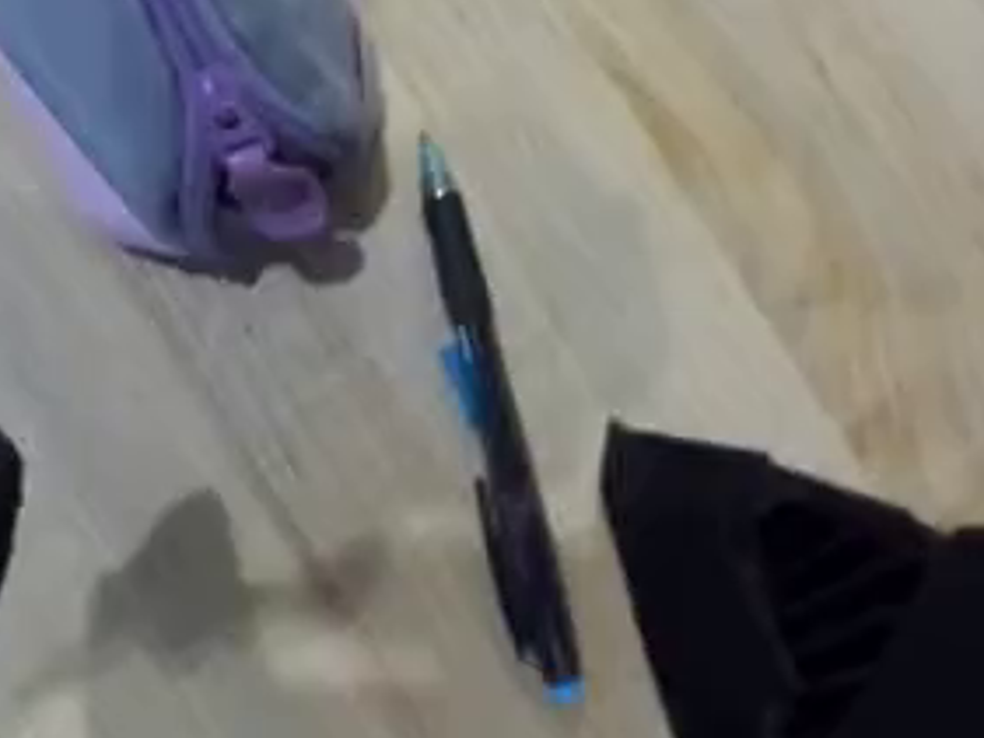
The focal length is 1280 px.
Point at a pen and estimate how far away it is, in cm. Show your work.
Location: (513, 512)
Opposite edges: (420, 150), (558, 699)
Size in pixels = sqrt((558 - 420)^2 + (699 - 150)^2) = 566 px
Physical size ≈ 14.5 cm
Depth = focal length * physical size / size in pixels = 1280 * 14.5 / 566 = 32.8 cm
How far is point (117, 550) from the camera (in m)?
0.338
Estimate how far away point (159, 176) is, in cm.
27.4
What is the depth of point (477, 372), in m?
0.328
